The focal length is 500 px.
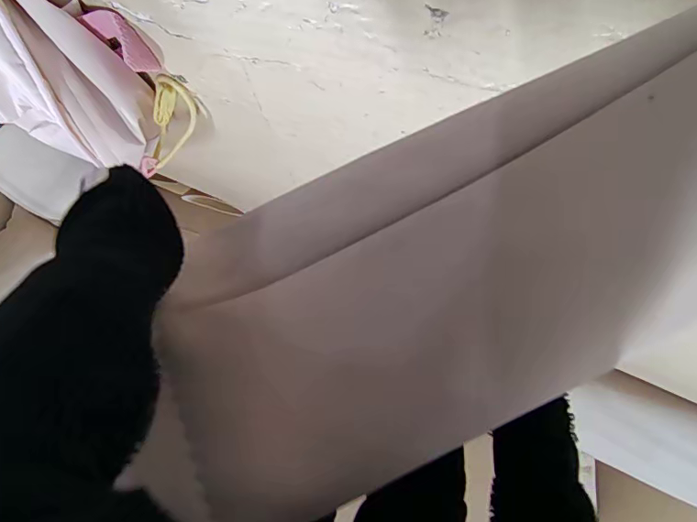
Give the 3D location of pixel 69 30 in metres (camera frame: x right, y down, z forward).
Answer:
(-0.214, -0.176, 0.367)

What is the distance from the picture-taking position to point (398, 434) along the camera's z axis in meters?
0.114

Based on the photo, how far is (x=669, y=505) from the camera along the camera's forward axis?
1.317 ft

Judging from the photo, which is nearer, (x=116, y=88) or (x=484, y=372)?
(x=484, y=372)

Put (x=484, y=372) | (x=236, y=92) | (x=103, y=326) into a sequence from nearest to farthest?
(x=103, y=326) → (x=484, y=372) → (x=236, y=92)

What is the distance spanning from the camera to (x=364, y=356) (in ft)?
0.367

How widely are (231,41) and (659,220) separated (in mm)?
277

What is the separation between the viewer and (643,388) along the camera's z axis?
0.435 m

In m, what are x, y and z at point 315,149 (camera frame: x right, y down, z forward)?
(-0.028, -0.087, 0.395)

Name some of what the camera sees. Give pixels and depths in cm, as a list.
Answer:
- pouch (491, 303): 11.9 cm

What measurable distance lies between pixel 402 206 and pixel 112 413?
0.077 meters

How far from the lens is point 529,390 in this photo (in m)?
0.122

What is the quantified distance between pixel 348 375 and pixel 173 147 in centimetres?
43.5

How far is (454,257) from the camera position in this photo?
0.116 meters

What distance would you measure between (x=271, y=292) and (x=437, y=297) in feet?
0.123

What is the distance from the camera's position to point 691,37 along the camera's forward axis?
0.130m

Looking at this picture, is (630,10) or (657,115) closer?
(657,115)

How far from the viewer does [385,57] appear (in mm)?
255
